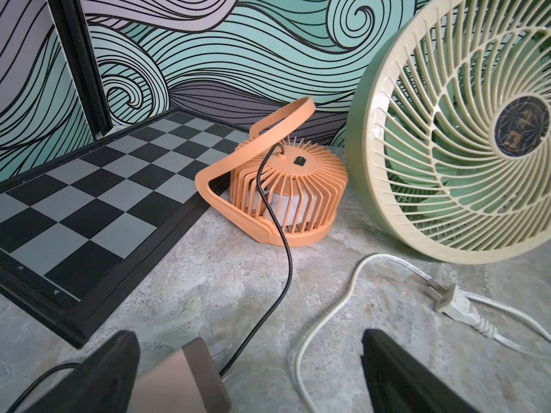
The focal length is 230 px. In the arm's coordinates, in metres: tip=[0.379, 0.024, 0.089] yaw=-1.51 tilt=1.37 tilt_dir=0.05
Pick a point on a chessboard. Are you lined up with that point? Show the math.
Chessboard: at (92, 213)
Spot straight below the gripper: (238, 401)
Error right in the image ≈ -0.132 m
Error up in the image ≈ 0.110 m
Image right, in the arm's axes = (cos(yaw), sin(yaw)) = (cos(-1.51), sin(-1.51)) = (0.061, -0.998)
Image up, in the arm's axes = (-sin(yaw), cos(yaw)) = (0.998, 0.061)
Move = error right × image right + error up × image up = -0.132 × (0.061, -0.998) + 0.110 × (0.998, 0.061) = (0.102, 0.138) m
Target = tip + move = (0.379, 0.024) + (0.102, 0.138) = (0.481, 0.162) m
Length of the move = √(0.102² + 0.138²) = 0.172 m
Lined up (within 0.02 m)? 0.172 ≥ 0.02, so no
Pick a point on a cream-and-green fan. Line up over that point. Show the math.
Cream-and-green fan: at (475, 142)
Spot straight below the gripper: (238, 401)
Error right in the image ≈ 0.184 m
Error up in the image ≈ 0.138 m
Image right, in the arm's axes = (cos(yaw), sin(yaw)) = (cos(-1.51), sin(-1.51)) = (0.061, -0.998)
Image up, in the arm's axes = (-sin(yaw), cos(yaw)) = (0.998, 0.061)
Move = error right × image right + error up × image up = 0.184 × (0.061, -0.998) + 0.138 × (0.998, 0.061) = (0.149, -0.175) m
Target = tip + move = (0.379, 0.024) + (0.149, -0.175) = (0.528, -0.151) m
Length of the move = √(0.149² + (-0.175)²) = 0.230 m
Lined up before moving (within 0.02 m)? 0.230 ≥ 0.02, so no
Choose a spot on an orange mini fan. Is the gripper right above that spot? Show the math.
Orange mini fan: at (283, 199)
Spot straight below the gripper: (238, 401)
Error right in the image ≈ 0.033 m
Error up in the image ≈ 0.129 m
Image right, in the arm's axes = (cos(yaw), sin(yaw)) = (cos(-1.51), sin(-1.51)) = (0.061, -0.998)
Image up, in the arm's axes = (-sin(yaw), cos(yaw)) = (0.998, 0.061)
Move = error right × image right + error up × image up = 0.033 × (0.061, -0.998) + 0.129 × (0.998, 0.061) = (0.131, -0.025) m
Target = tip + move = (0.379, 0.024) + (0.131, -0.025) = (0.510, -0.001) m
Length of the move = √(0.131² + (-0.025)²) = 0.133 m
Lined up (within 0.02 m)? 0.133 ≥ 0.02, so no
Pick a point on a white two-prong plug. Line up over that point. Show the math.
White two-prong plug: at (453, 306)
Spot straight below the gripper: (238, 401)
Error right in the image ≈ 0.175 m
Error up in the image ≈ 0.060 m
Image right, in the arm's axes = (cos(yaw), sin(yaw)) = (cos(-1.51), sin(-1.51)) = (0.061, -0.998)
Image up, in the arm's axes = (-sin(yaw), cos(yaw)) = (0.998, 0.061)
Move = error right × image right + error up × image up = 0.175 × (0.061, -0.998) + 0.060 × (0.998, 0.061) = (0.071, -0.171) m
Target = tip + move = (0.379, 0.024) + (0.071, -0.171) = (0.450, -0.147) m
Length of the move = √(0.071² + (-0.171)²) = 0.185 m
Lined up before moving (within 0.02 m)? 0.185 ≥ 0.02, so no
